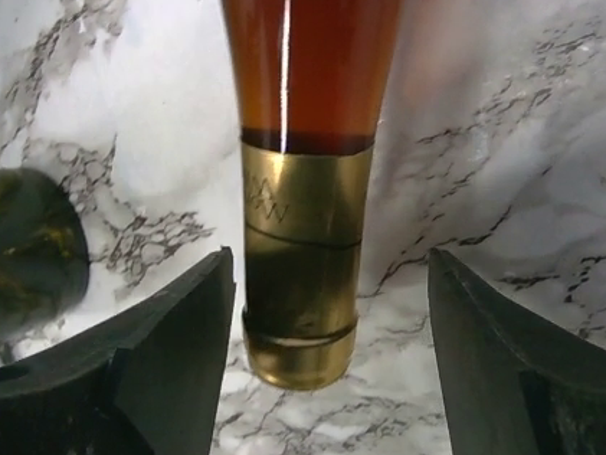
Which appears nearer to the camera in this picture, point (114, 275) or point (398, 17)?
point (398, 17)

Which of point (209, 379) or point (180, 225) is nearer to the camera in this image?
point (209, 379)

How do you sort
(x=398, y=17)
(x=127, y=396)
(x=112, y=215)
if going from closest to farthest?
(x=127, y=396) → (x=398, y=17) → (x=112, y=215)

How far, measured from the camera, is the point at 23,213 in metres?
0.24

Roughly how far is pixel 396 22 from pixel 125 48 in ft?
0.44

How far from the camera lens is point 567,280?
0.450 feet

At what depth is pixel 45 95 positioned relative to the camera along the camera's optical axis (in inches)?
9.83

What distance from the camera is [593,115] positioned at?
12.3cm

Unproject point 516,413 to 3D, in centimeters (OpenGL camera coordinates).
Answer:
(2.6, -2.3, -6.8)

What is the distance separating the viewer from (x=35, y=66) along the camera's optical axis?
0.25m

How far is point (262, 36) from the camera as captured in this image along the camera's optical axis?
10.6 centimetres

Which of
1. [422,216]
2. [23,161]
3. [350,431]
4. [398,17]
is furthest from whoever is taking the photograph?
[23,161]

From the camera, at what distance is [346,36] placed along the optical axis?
104mm

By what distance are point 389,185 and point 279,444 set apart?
0.376ft

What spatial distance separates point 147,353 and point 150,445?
0.01 meters

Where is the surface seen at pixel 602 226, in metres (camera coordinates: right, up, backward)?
(0.071, 0.000, -0.129)

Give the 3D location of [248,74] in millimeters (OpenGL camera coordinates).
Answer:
(-11, 31, -113)

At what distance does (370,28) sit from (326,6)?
0.034 ft

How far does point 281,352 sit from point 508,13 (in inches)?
3.81

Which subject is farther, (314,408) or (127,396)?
(314,408)

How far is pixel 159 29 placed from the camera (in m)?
0.20

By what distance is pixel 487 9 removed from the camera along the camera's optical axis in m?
0.13

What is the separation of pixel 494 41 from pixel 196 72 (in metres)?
0.10
